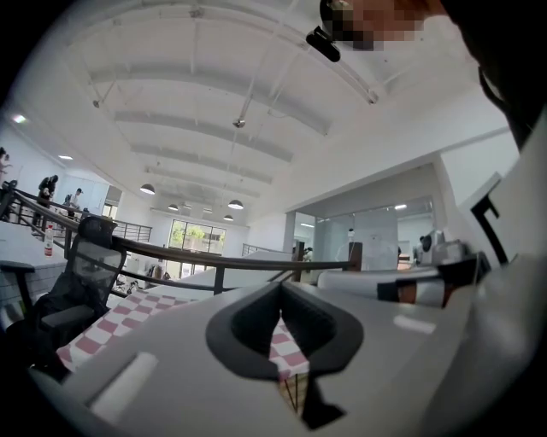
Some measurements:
The spot at column 330, row 234 — depth? Give it in m.

4.54 metres.

what is the distance from camera to the spot at column 161, row 224 minus the distance to the spot at column 302, row 134
Give it in m.

2.03 metres.

How long would a straight line from the spot at column 233, row 151 to the spot at column 211, row 206 be? Give it in m.

3.02 metres.

Please tell me the depth of the spot at column 248, row 208 as seen from the camera. Give it in m.

6.11 metres.

I'd like the distance from the camera to the spot at column 233, row 151. Give it in m.

3.45 metres.

